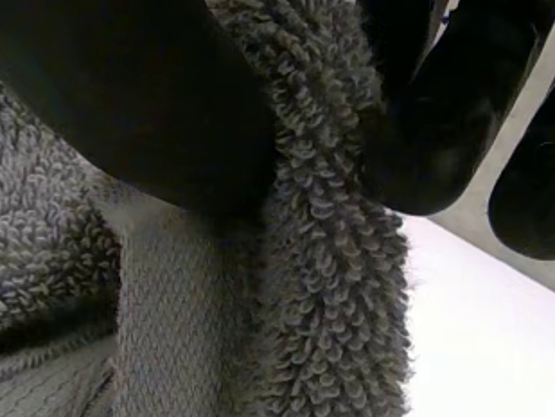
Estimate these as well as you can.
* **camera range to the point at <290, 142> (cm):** 10.7
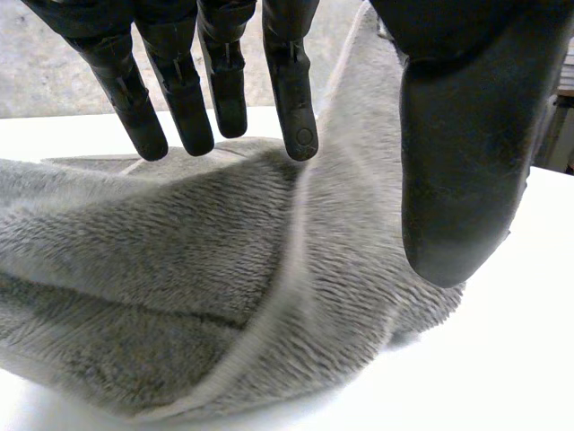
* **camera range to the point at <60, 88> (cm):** 62.1
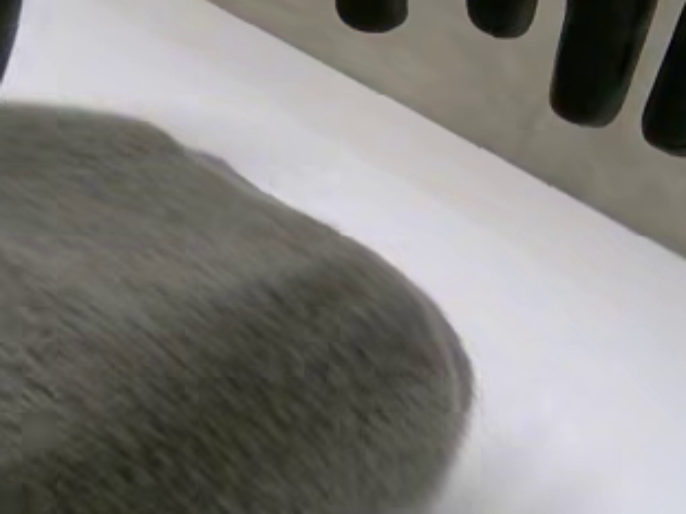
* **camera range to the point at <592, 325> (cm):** 49.9
